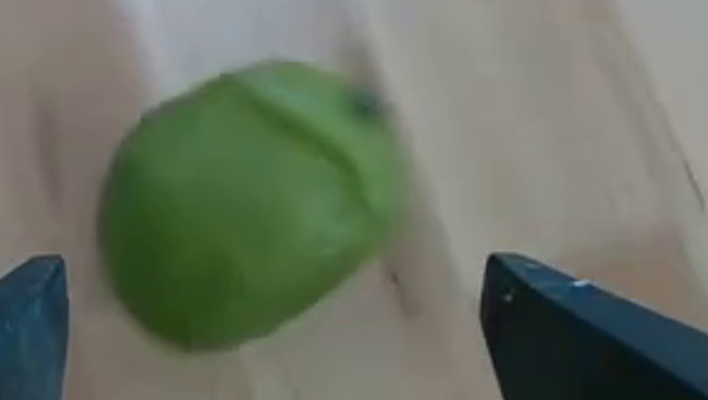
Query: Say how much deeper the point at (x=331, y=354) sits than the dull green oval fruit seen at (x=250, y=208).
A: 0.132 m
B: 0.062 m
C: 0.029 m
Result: C
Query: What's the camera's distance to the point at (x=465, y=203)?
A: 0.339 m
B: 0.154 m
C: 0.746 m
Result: B
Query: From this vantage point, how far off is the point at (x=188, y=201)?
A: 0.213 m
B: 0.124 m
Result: B
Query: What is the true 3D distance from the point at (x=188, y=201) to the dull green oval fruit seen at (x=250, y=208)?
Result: 0.010 m
